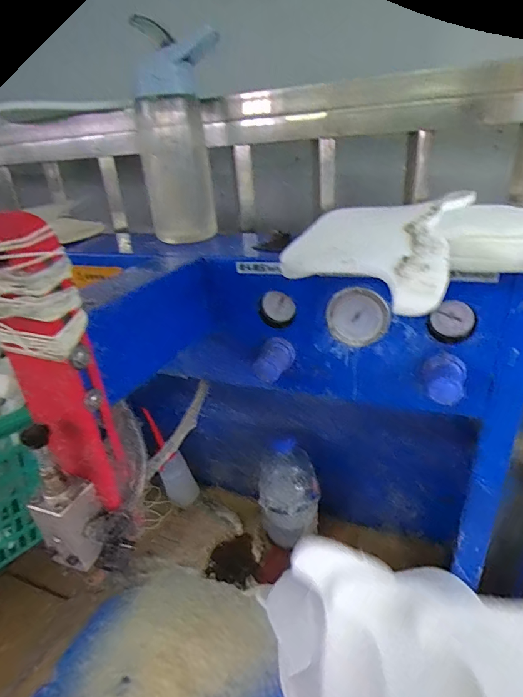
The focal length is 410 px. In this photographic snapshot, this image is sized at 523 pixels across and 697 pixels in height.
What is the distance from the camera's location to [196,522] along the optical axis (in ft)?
2.177

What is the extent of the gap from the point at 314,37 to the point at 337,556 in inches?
30.78

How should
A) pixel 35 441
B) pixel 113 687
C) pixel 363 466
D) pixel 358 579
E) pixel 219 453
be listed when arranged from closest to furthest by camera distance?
pixel 35 441 < pixel 358 579 < pixel 113 687 < pixel 363 466 < pixel 219 453

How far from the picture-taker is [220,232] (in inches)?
19.95

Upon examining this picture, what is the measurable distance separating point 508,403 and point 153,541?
53.9cm

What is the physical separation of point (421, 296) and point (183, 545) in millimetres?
548

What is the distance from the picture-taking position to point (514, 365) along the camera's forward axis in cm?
35.6

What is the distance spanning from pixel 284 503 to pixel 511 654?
12.94 inches

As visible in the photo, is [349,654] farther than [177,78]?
No

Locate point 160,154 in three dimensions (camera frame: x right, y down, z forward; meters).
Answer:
(-0.108, -0.207, 0.434)

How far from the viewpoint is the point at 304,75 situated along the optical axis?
28.21 inches

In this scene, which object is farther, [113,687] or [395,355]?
[113,687]

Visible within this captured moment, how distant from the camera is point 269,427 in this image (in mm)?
638

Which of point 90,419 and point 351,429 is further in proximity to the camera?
point 351,429

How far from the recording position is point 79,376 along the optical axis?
278mm

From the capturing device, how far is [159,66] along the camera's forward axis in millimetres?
405

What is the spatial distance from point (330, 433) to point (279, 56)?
613mm

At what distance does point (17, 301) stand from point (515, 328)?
1.240 ft

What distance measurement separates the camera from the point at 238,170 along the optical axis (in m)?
0.491

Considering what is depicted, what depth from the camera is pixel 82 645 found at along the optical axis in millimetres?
505

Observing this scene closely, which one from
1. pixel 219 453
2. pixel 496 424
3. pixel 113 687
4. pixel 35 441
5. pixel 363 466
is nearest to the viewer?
pixel 35 441

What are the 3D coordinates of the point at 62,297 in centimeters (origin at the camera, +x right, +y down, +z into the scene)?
(-12.7, -3.2, 25.9)

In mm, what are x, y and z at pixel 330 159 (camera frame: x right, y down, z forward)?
(76, -209, 450)
